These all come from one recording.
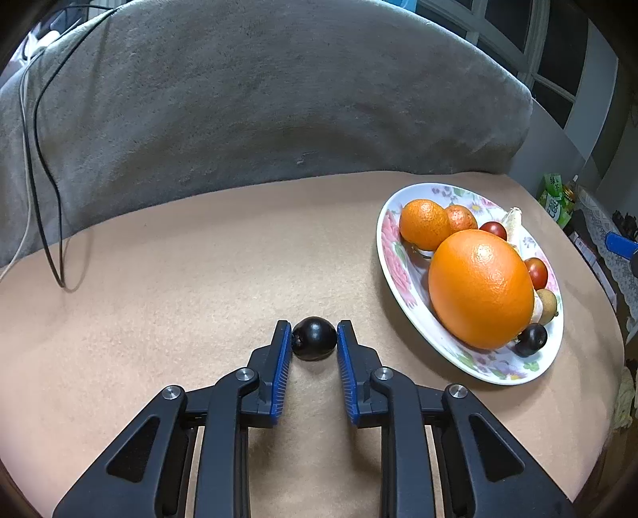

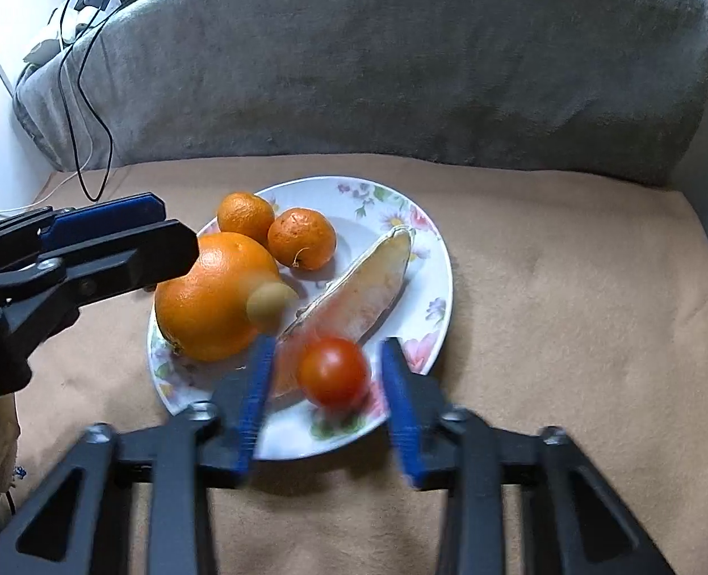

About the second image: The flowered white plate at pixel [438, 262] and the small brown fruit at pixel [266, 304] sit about 86 millimeters from each other.
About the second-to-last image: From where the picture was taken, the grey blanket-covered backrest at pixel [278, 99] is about 158 millimeters away.
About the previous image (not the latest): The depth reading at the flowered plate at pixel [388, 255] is 144 millimeters.
